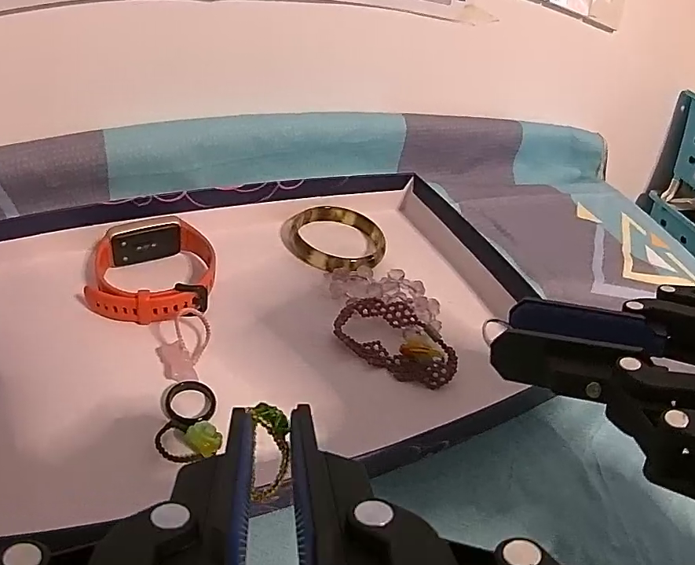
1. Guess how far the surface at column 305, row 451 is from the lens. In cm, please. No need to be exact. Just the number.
10
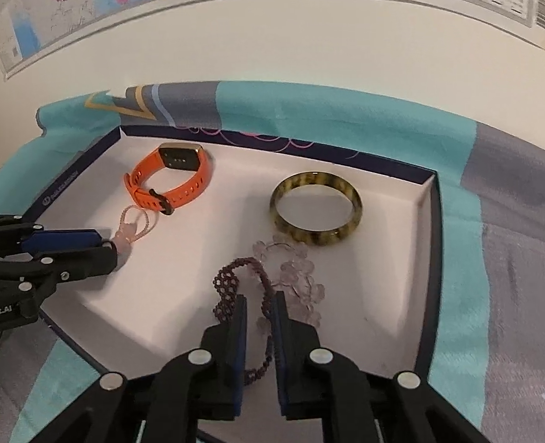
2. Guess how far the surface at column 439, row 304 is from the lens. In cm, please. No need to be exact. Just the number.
11
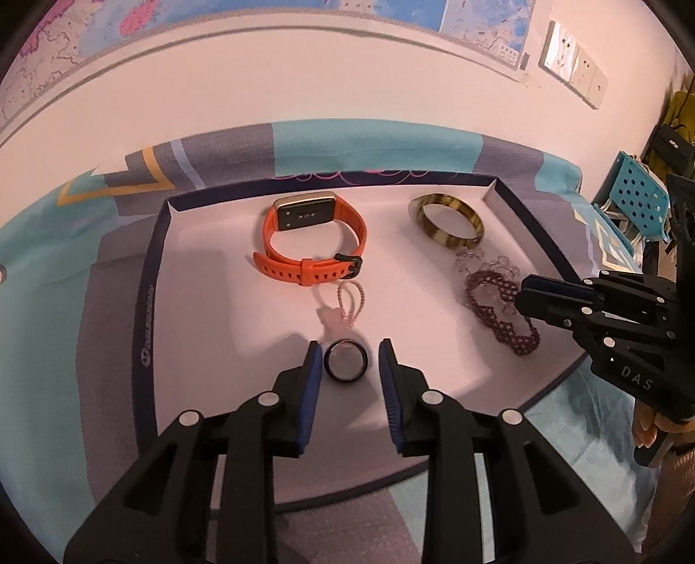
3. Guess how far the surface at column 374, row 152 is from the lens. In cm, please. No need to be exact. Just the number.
25
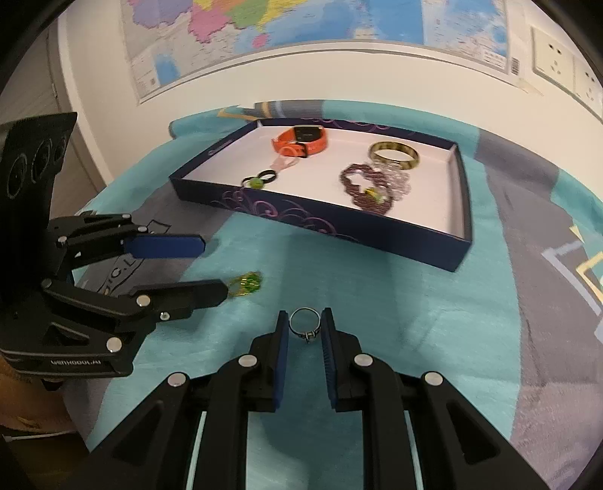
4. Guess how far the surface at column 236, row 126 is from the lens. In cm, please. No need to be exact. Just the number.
41
